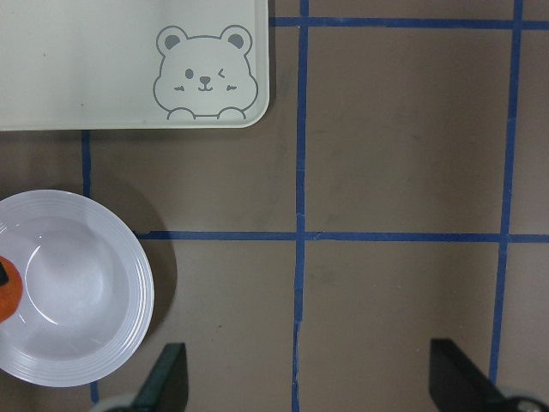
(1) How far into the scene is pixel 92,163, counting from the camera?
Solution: It's about 45.4 cm away.
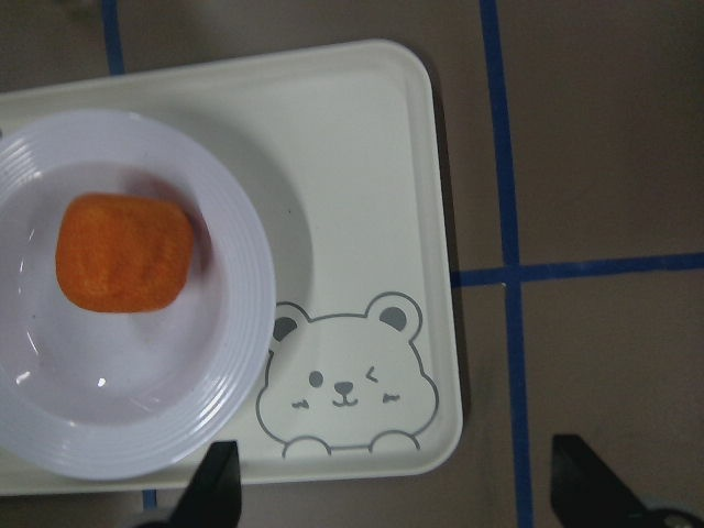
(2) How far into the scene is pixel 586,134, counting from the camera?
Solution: It's about 30.2 cm away.
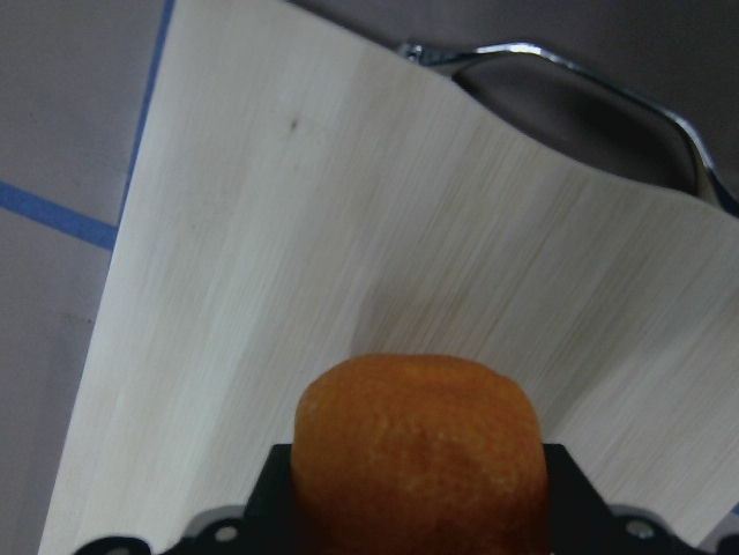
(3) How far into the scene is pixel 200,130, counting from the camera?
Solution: It's about 16.9 cm away.
